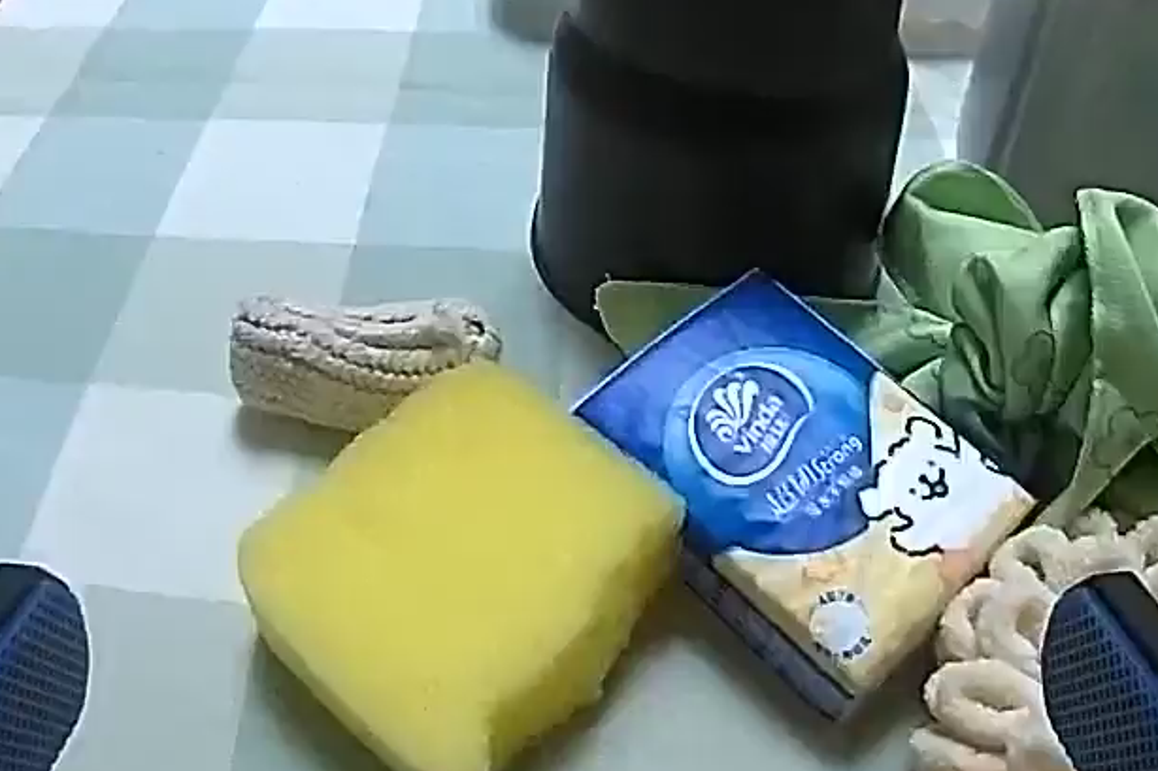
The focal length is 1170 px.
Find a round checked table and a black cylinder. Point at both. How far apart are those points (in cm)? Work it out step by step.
Round checked table: at (231, 180), depth ≈ 30.4 cm
Black cylinder: at (730, 29), depth ≈ 21.5 cm
Gap in the image plane ≈ 12.2 cm
Depth gap = 30.4 - 21.5 = 8.9 cm
Total distance = sqrt(gap in the image plane^2 + depth gap^2) = sqrt(12.2^2 + 8.9^2) = 15.1 cm
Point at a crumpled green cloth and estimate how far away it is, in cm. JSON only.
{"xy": [1117, 349], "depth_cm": 18.0}
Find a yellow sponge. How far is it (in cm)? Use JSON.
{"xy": [457, 585], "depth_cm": 18.1}
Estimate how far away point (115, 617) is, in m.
0.200
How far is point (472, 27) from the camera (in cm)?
36.9
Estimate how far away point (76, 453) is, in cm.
23.0
